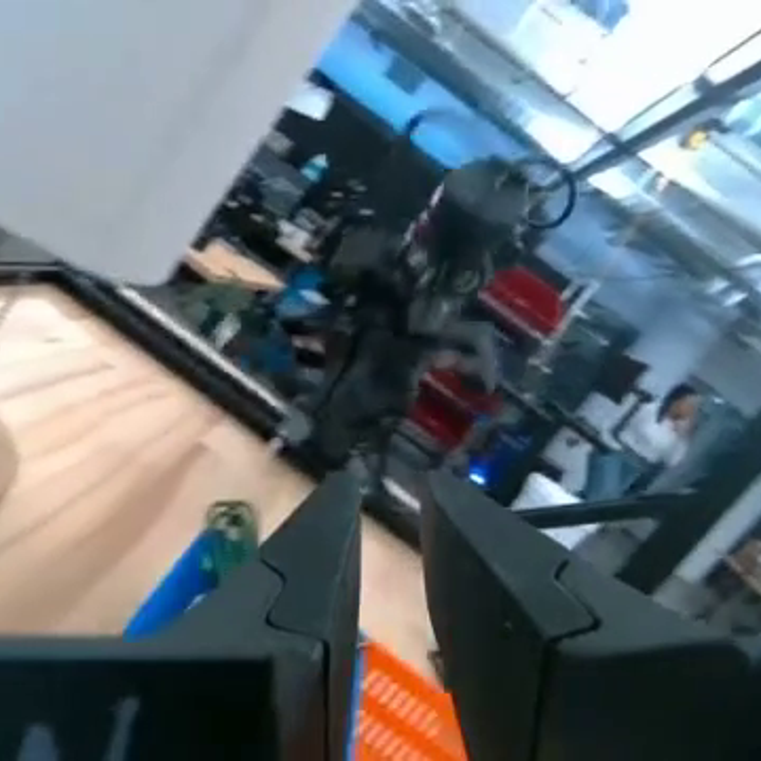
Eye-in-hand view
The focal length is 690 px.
The forward offset of the orange basket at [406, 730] from the gripper's fingertips along the gripper's pointing direction is 22 cm.
The left/right displacement of the orange basket relative to the tool tip is 3 cm to the right.
